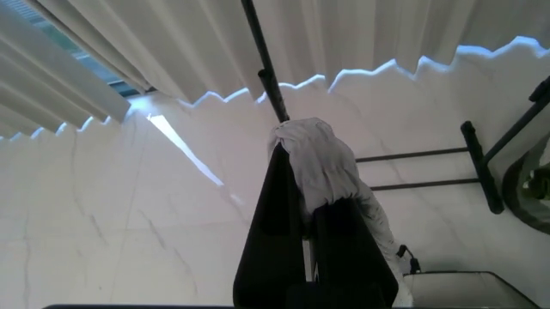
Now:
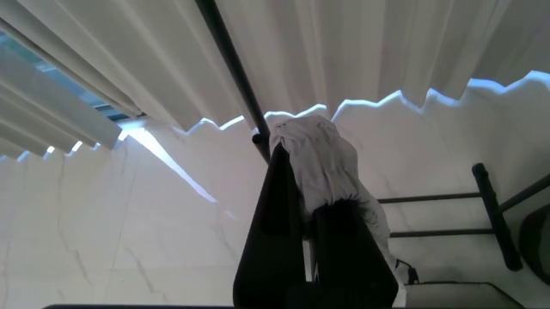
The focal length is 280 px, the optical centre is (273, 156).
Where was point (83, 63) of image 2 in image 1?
[97, 36]
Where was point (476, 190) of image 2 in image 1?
[464, 145]
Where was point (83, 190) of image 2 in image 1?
[96, 162]
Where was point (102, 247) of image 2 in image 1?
[116, 211]
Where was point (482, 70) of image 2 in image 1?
[470, 37]
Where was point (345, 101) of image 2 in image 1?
[343, 71]
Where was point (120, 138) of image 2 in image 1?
[129, 113]
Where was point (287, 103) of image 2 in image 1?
[288, 74]
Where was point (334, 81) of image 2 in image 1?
[332, 50]
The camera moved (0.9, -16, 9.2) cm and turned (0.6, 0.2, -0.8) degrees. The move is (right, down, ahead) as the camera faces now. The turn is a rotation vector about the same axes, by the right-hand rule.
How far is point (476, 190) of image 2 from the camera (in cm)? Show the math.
Same point in image 1: (464, 145)
Lens distortion: small
With the camera's turn undone = (464, 145) rotated by (-0.6, -0.2, 0.8) degrees = (463, 151)
Shift in y = 151 − 190 = -39 px
Pixels from centre = 151 − 156 = -5 px
Depth = (focal length × move down − pixels from centre × move ahead) / shift = (280 × (-16) − (-5) × 9.2) / (-39) = (-4480 − (-46)) / (-39) = -4434 / (-39) = 113.7 cm
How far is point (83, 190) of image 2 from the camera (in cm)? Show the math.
Same point in image 1: (96, 162)
Lens distortion: small
With the camera's turn undone = (96, 162) rotated by (-0.6, -0.2, 0.8) degrees = (95, 162)
Shift in y = 162 − 190 = -28 px
Pixels from centre = 162 − 156 = 6 px
Depth = (focal length × move down − pixels from centre × move ahead) / shift = (280 × (-16) − 6 × 9.2) / (-28) = (-4480 − 55.2) / (-28) = -4535.2 / (-28) = 162.0 cm
